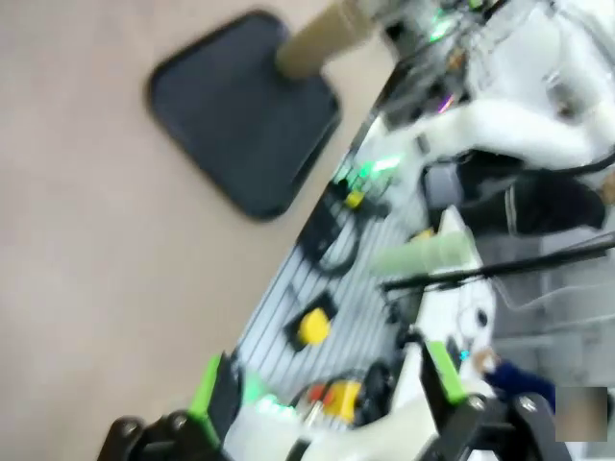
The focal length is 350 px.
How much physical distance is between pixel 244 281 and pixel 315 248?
32.2 centimetres

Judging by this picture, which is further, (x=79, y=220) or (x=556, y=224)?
(x=556, y=224)

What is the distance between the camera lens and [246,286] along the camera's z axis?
17.45 inches

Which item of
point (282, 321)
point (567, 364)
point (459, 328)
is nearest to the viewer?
point (282, 321)

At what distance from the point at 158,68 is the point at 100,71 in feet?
0.242

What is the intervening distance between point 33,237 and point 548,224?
2.220 meters

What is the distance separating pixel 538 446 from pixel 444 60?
251.4 cm

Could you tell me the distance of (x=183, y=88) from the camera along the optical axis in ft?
1.359

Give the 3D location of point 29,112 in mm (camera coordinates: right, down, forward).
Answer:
(-292, -130, 269)

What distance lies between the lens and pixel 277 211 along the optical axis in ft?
1.591

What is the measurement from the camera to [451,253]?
2.461ft

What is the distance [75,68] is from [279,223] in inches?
13.62

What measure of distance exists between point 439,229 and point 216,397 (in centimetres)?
117.3

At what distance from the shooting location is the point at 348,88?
0.700 m

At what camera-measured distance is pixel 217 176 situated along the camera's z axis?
42.4 centimetres

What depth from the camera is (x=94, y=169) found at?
1.059ft

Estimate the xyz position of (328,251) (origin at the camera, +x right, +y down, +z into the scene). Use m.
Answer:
(0.049, 0.033, 0.786)

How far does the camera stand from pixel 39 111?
278 millimetres

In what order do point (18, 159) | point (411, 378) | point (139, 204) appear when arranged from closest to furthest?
point (18, 159), point (139, 204), point (411, 378)

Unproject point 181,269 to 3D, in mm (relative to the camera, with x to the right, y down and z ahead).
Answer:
(-143, 38, 382)

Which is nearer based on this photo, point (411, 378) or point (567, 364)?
point (411, 378)

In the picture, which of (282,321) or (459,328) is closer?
(282,321)

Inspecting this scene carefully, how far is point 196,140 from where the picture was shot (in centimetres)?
42.0
